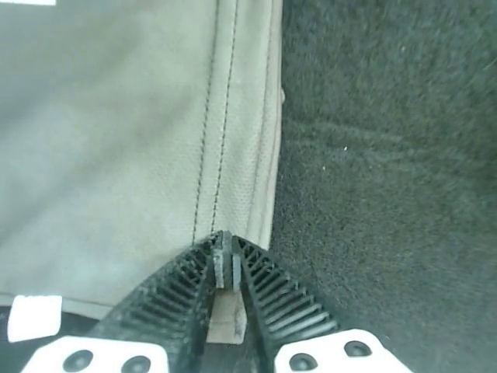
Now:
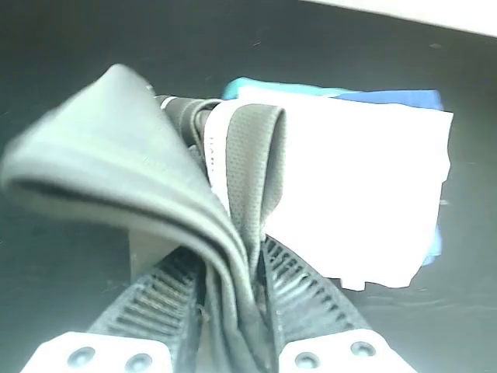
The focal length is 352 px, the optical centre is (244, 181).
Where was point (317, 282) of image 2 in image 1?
on the gripper
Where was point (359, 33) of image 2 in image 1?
out of view
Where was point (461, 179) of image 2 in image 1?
out of view
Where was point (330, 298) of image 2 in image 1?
on the gripper
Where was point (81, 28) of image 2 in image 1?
out of view
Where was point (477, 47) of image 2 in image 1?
out of view
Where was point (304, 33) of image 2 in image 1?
out of view
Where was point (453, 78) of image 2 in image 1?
out of view
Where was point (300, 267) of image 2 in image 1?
on the gripper
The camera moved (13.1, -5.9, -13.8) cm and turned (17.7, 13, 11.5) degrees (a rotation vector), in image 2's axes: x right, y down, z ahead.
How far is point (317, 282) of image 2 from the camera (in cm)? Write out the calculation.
Match in image 1: it moves with the camera, so can't triangulate
Depth ≈ 11.1 cm
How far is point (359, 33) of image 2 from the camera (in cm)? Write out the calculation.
Match in image 1: out of view, so can't triangulate
Depth ≈ 36.9 cm
